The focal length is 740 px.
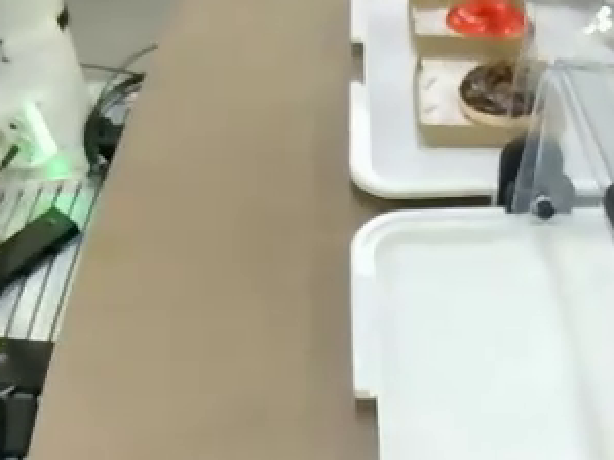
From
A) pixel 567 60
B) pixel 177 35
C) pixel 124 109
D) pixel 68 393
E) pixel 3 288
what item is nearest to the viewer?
pixel 567 60

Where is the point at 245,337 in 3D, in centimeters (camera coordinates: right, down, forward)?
(-4.8, 8.1, 56.6)

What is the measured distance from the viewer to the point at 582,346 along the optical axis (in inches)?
20.46

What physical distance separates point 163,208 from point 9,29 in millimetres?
406

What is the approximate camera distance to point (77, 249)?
2.909 feet

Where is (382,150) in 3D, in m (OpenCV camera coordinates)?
(0.070, -0.075, 0.703)

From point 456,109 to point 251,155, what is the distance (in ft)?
0.689

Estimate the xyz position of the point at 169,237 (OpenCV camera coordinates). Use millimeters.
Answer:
(-122, 4, 659)

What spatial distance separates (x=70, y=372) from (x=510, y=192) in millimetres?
378

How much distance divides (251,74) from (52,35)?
0.299 meters

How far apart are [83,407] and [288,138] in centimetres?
34.2

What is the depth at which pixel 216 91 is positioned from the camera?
2.729 ft

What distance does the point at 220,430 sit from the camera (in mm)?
507

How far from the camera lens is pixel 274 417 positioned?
1.670ft

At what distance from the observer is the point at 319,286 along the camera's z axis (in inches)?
23.48

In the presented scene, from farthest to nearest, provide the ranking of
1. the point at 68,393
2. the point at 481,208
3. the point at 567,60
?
the point at 481,208, the point at 68,393, the point at 567,60

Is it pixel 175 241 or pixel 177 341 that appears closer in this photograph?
pixel 177 341

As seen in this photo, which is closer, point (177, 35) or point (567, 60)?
point (567, 60)

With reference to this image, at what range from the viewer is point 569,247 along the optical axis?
595 millimetres

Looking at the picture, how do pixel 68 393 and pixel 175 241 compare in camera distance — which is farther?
pixel 175 241

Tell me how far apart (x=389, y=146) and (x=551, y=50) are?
222mm

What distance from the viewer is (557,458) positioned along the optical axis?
1.489 feet

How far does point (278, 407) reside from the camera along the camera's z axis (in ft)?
1.693
